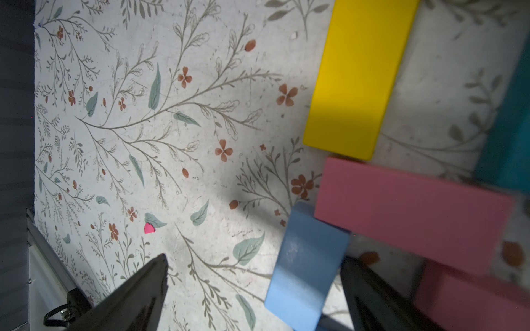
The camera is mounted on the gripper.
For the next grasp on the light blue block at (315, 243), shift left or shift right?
Right.

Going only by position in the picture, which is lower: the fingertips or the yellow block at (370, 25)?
The fingertips are lower in the picture.

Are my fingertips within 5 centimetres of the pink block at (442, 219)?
No.

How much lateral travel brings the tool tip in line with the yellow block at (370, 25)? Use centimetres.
Right: 4 centimetres.

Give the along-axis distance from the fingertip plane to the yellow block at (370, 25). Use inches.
About 1 inch.

